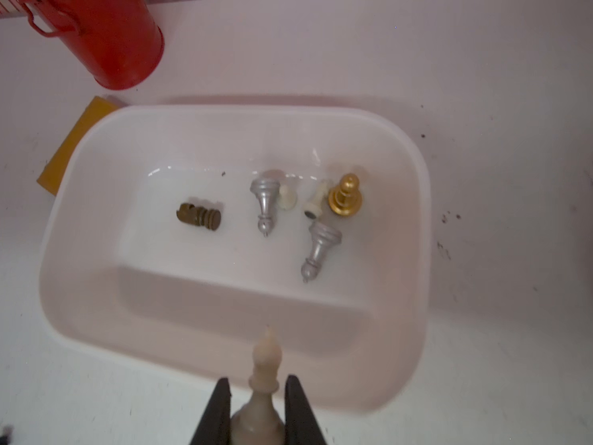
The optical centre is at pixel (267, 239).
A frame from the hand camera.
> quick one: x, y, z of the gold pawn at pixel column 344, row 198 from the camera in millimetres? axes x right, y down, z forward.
(67, -29, 208)
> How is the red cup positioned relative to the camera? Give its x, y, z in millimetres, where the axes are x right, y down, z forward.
(-142, -186, 259)
